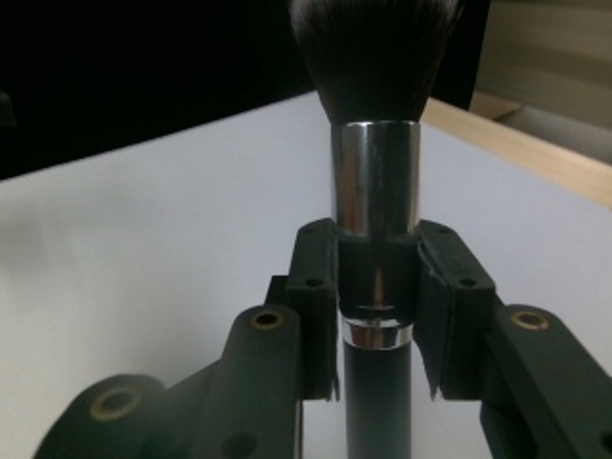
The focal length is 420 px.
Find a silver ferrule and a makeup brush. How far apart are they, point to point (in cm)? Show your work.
Silver ferrule: pixel (373, 148), depth ≈ 8.6 cm
Makeup brush: pixel (371, 43), depth ≈ 7.8 cm
Offset in the image plane ≈ 1.8 cm
Depth offset = 8.6 - 7.8 = 0.8 cm
Straight-line distance = sqrt(offset in the image plane^2 + depth offset^2) = sqrt(1.8^2 + 0.8^2) = 2.0 cm
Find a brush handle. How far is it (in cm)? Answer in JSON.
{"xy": [377, 368], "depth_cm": 9.1}
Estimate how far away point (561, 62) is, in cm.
137.5
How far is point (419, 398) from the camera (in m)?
0.205
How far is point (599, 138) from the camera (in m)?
1.365
